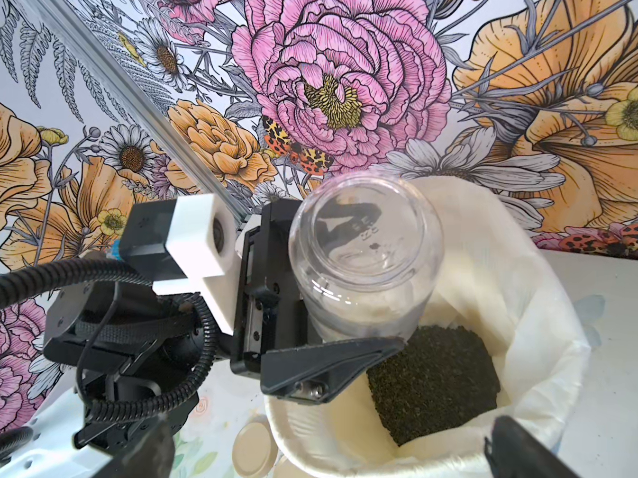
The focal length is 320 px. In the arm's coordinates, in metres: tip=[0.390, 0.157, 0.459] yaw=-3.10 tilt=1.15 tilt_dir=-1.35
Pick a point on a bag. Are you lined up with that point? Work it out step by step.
Bag: pixel (539, 346)
Where the gripper would land if lowered straight down: (422, 474)
Error right in the picture: about 0.095 m
Error up in the picture: about 0.074 m
Picture right, in the arm's axes = (cos(yaw), sin(yaw)) = (cos(-3.10), sin(-3.10)) = (-0.999, -0.042)
Picture up, in the arm's axes = (-sin(yaw), cos(yaw)) = (0.042, -0.999)
Move = error right * picture right + error up * picture up = 0.095 * (-0.999, -0.042) + 0.074 * (0.042, -0.999) = (-0.092, -0.078) m
Target = tip + move = (0.390, 0.157) + (-0.092, -0.078) = (0.298, 0.079) m
Length of the move = sqrt((-0.092)^2 + (-0.078)^2) = 0.121 m
Lined up (within 0.02 m)? 0.121 >= 0.02, so no
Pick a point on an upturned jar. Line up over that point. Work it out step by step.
Upturned jar: pixel (364, 256)
Where the gripper would land if lowered straight down: (422, 474)
Error right in the picture: about 0.005 m (measured in the arm's xy plane; from this camera angle, the point appears left of the landing spot)
Error up in the picture: about 0.079 m
Picture right, in the arm's axes = (cos(yaw), sin(yaw)) = (cos(-3.10), sin(-3.10)) = (-0.999, -0.042)
Picture up, in the arm's axes = (-sin(yaw), cos(yaw)) = (0.042, -0.999)
Move = error right * picture right + error up * picture up = 0.005 * (-0.999, -0.042) + 0.079 * (0.042, -0.999) = (-0.002, -0.079) m
Target = tip + move = (0.390, 0.157) + (-0.002, -0.079) = (0.388, 0.078) m
Length of the move = sqrt((-0.002)^2 + (-0.079)^2) = 0.079 m
Lined up before moving (within 0.02 m)? 0.079 >= 0.02, so no
